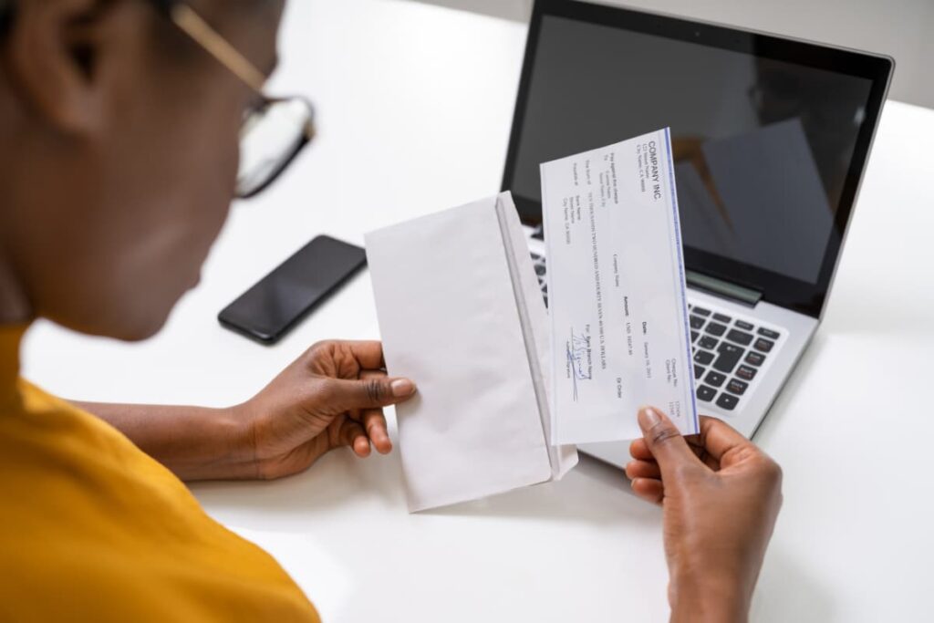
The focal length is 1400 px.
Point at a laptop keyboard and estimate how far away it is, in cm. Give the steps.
Location: (716, 350)
Edges: (534, 264), (760, 371)
Span in pixels = √((760 - 534)² + (371 - 264)²) = 250 px
Physical span ≈ 19.6 cm
Depth = focal length · physical span / span in pixels = 1400 · 19.6 / 250 = 109.8 cm
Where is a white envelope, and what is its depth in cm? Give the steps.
Location: (467, 353)
Edges: (448, 210), (483, 496)
Span in pixels = √((483 - 448)² + (496 - 210)²) = 288 px
Physical span ≈ 21.3 cm
Depth = focal length · physical span / span in pixels = 1400 · 21.3 / 288 = 103.5 cm
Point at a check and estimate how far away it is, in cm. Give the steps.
Location: (617, 291)
Edges: (615, 146), (620, 437)
Span in pixels = √((620 - 615)² + (437 - 146)²) = 291 px
Physical span ≈ 20.2 cm
Depth = focal length · physical span / span in pixels = 1400 · 20.2 / 291 = 97.2 cm
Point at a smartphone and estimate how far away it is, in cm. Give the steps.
Location: (293, 289)
Edges: (234, 331), (358, 246)
Span in pixels = √((358 - 234)² + (331 - 246)²) = 150 px
Physical span ≈ 13.2 cm
Depth = focal length · physical span / span in pixels = 1400 · 13.2 / 150 = 123.2 cm
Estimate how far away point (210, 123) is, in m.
0.75
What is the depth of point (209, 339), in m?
1.19
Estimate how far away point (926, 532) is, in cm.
98.8
